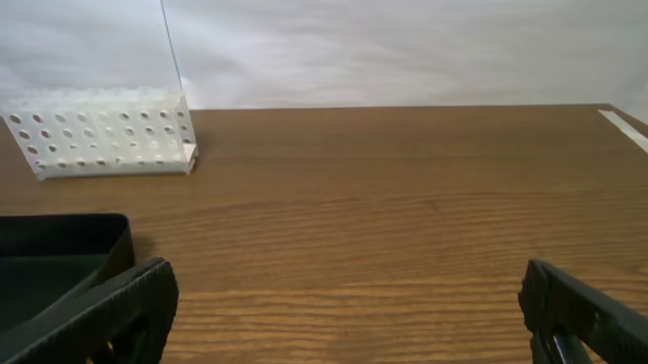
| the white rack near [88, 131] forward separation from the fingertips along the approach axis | 28 centimeters |
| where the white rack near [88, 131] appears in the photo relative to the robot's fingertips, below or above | above |
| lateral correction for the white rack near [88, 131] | left |
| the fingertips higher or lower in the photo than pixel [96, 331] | higher |
